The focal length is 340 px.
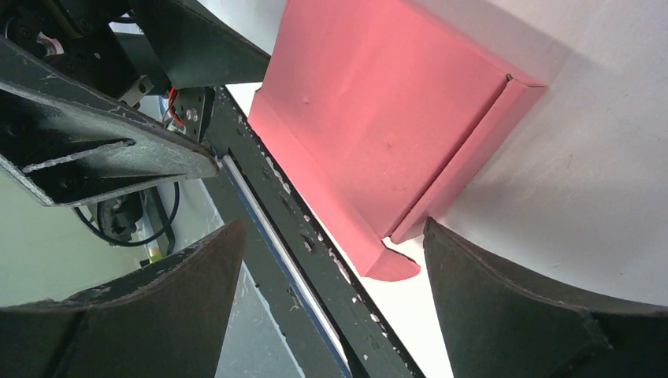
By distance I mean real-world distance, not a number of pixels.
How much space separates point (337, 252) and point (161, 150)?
0.407 feet

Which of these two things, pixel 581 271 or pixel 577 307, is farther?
pixel 581 271

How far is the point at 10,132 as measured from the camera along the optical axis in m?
0.137

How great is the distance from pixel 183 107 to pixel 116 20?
18.4cm

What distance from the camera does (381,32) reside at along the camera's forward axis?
0.134m

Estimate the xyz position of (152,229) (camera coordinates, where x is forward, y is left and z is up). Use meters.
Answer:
(0.595, 0.325, -0.071)

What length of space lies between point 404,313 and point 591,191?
11.3cm

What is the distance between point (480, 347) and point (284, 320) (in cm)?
22.6

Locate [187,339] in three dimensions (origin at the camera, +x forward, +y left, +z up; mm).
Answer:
(92, 41, -41)

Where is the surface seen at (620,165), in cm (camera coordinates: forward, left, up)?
(10.6, -8.9, 0.7)

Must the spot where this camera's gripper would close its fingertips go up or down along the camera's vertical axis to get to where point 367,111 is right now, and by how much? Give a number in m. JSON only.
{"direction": "up", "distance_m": 0.050}

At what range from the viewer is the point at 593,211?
0.114 meters

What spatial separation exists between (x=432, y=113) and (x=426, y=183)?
25 mm

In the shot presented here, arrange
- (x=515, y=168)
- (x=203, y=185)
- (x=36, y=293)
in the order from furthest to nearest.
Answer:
(x=36, y=293) > (x=203, y=185) > (x=515, y=168)

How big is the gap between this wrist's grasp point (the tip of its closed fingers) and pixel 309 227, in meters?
0.093

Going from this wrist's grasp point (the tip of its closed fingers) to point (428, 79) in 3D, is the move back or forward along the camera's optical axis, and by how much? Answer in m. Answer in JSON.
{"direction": "back", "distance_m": 0.027}

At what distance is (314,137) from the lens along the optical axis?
170 millimetres

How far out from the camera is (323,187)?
6.63 inches

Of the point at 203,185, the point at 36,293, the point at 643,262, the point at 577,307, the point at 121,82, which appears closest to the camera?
the point at 577,307

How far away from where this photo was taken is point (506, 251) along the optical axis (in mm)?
139

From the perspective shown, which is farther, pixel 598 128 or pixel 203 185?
pixel 203 185

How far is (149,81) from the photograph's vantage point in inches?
8.81

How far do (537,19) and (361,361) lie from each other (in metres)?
0.210

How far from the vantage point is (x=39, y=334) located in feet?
0.155

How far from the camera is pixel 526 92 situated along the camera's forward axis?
0.107 m

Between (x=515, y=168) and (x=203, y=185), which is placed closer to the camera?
(x=515, y=168)

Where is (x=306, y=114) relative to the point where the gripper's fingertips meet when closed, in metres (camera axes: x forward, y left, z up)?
(0.023, 0.014, 0.055)
